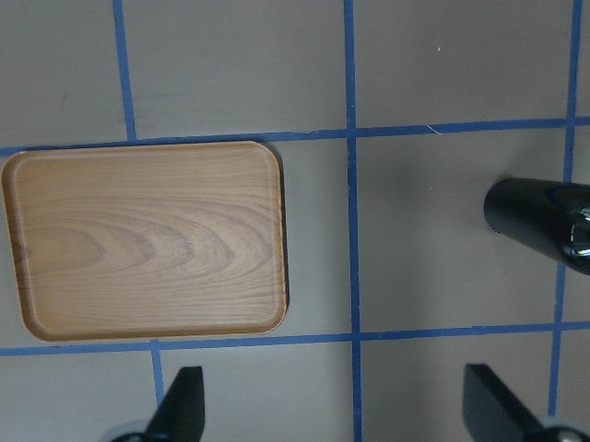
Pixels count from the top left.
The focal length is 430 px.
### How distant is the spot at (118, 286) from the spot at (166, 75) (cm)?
24.8cm

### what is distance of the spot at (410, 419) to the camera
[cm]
53.4cm

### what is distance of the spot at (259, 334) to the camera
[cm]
51.1cm

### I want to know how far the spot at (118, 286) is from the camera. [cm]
50.2cm

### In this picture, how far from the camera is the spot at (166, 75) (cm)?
46.3cm

